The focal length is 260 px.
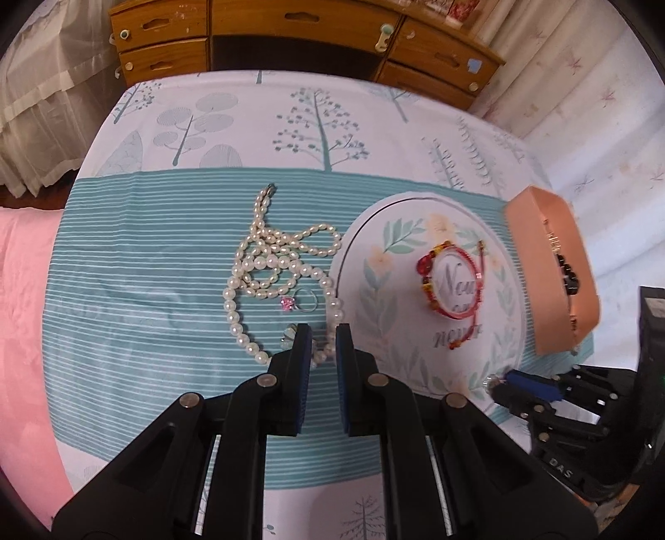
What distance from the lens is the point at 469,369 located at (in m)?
0.164

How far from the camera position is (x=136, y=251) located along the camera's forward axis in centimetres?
14.3

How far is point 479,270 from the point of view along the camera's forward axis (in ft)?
0.647

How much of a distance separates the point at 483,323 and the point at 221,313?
0.662 feet

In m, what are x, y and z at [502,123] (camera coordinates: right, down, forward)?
(0.536, -0.412, 0.548)

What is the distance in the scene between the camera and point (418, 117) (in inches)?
10.23

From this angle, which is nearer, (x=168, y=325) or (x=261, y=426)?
(x=261, y=426)

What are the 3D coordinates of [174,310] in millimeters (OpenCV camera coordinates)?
(-94, 32, 138)

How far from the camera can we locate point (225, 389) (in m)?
0.129

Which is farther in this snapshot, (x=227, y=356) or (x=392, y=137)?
(x=392, y=137)

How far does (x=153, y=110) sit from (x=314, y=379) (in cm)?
29.3

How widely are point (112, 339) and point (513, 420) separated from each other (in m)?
0.335

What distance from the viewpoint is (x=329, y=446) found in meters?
0.128

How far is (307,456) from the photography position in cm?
12.3

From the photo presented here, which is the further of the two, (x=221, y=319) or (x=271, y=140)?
(x=271, y=140)

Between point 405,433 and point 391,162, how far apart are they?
217 mm

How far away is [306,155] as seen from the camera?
200mm

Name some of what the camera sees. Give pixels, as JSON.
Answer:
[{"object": "pink-stone ring", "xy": [300, 303]}, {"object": "pearl necklace", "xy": [274, 266]}]
